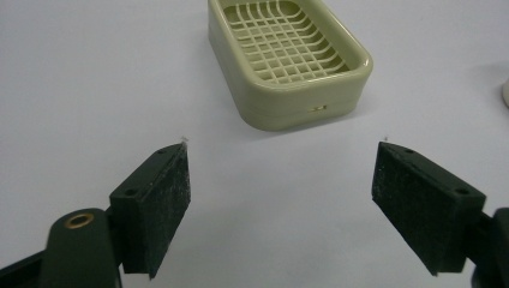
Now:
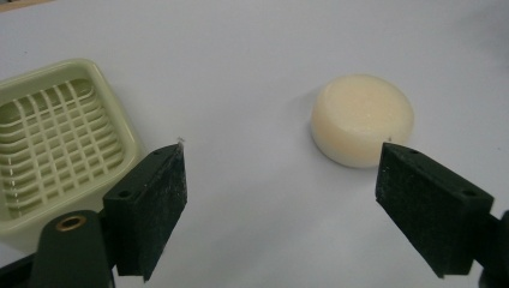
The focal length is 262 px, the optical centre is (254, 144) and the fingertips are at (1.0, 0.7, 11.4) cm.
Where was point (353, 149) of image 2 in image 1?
out of view
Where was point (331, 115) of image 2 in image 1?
out of view
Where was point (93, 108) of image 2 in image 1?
[299, 27]
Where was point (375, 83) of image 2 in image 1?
out of view
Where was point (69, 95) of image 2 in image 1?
[276, 12]
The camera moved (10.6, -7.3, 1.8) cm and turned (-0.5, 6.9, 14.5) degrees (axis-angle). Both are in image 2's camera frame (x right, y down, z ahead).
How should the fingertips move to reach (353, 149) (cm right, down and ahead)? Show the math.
Same point in image 1: out of view, so can't triangulate
Estimated depth ≈ 16.5 cm
Right of the camera = (x - centre x) · depth / focal length = (353 - 254) · 16.5 / 262 = 6.2 cm
Down from the camera = (y - centre y) · depth / focal length = (149 - 144) · 16.5 / 262 = 0.3 cm
Offset = (right, down, depth) - fingertips = (6.2, 0.3, 16.5) - (1.0, 0.7, 11.4) = (5.2, -0.4, 5.1) cm
Would closing now pinch that exact spot? no
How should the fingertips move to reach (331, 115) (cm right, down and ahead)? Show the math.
Same point in image 1: out of view, so can't triangulate
Estimated depth ≈ 17.0 cm
Right of the camera = (x - centre x) · depth / focal length = (331 - 254) · 17.0 / 262 = 5.0 cm
Down from the camera = (y - centre y) · depth / focal length = (115 - 144) · 17.0 / 262 = -1.9 cm
Offset = (right, down, depth) - fingertips = (5.0, -1.9, 17.0) - (1.0, 0.7, 11.4) = (4.0, -2.6, 5.6) cm
Would closing now pinch that exact spot? no
